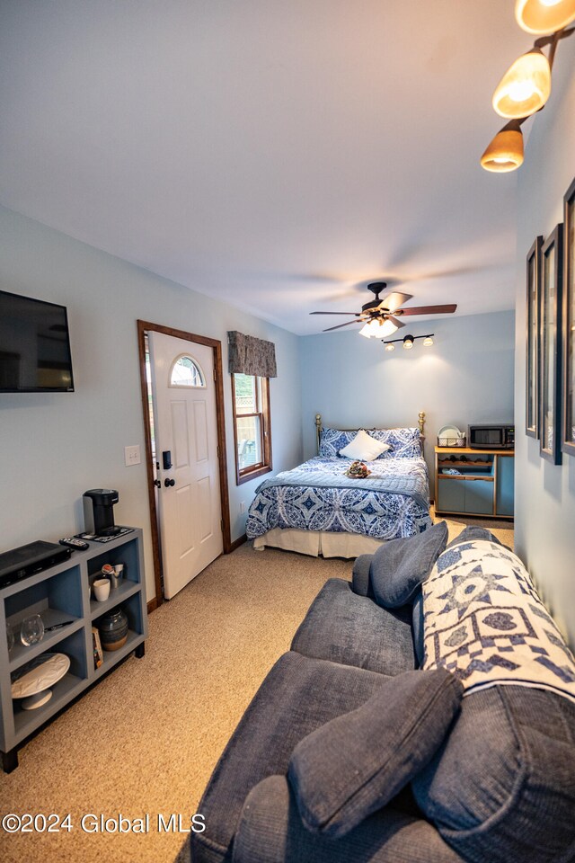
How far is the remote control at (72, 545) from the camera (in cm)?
197.1
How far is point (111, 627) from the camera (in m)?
2.133
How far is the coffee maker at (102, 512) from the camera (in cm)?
216.6
